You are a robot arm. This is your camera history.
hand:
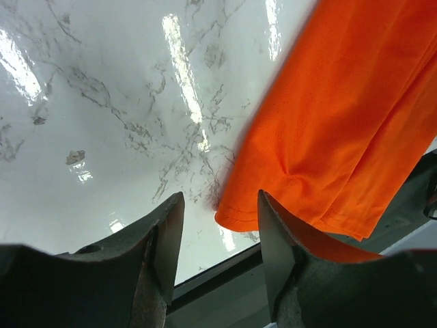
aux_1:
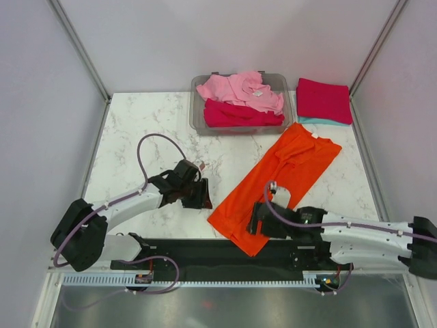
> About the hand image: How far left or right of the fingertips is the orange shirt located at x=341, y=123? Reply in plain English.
Measured sideways from the fingers, the position of the orange shirt located at x=341, y=123 is 3.7 in right.
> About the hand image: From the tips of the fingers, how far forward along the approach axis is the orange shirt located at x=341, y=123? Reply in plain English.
Looking down the gripper's axis, the fingertips are behind the orange shirt located at x=341, y=123 by 2.9 in.
